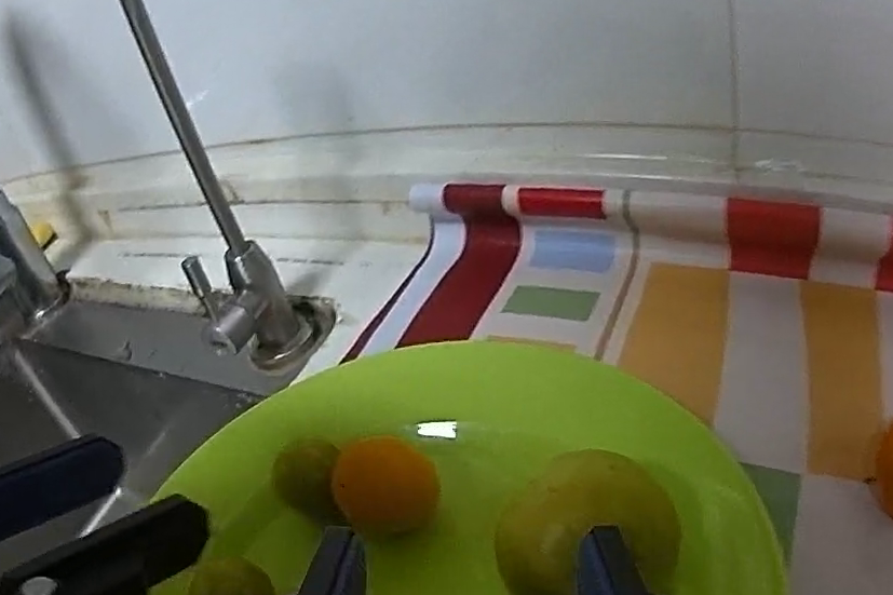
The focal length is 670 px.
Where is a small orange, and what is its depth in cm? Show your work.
Position in the image: (380, 482)
Opposite edges: (330, 485), (438, 485)
Size in the image = 438 - 330 = 108 px
Real size ~ 3.5 cm
Depth = focal length * real size / size in the image = 670 * 3.5 / 108 = 21.7 cm
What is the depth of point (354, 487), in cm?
20.8
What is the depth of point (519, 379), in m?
0.244
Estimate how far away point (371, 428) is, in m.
0.251
